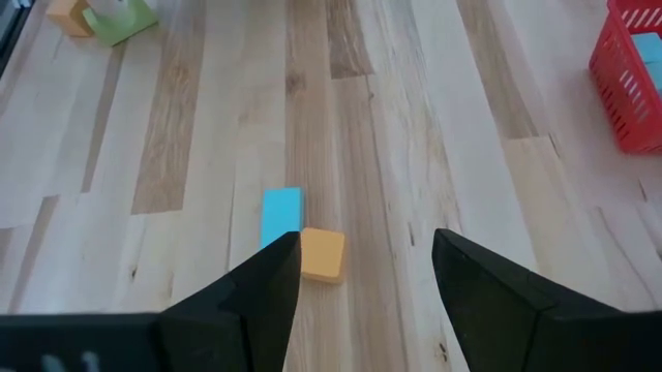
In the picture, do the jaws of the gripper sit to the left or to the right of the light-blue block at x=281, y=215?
Right
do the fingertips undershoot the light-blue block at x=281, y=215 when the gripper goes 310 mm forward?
No
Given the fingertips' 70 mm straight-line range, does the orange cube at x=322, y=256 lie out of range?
Yes
